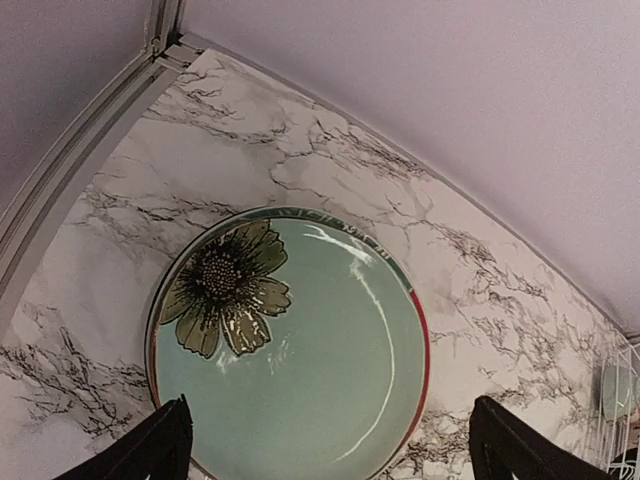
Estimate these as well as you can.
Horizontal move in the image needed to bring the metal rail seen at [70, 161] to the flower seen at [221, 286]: right.
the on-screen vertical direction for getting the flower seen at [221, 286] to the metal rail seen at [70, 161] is up
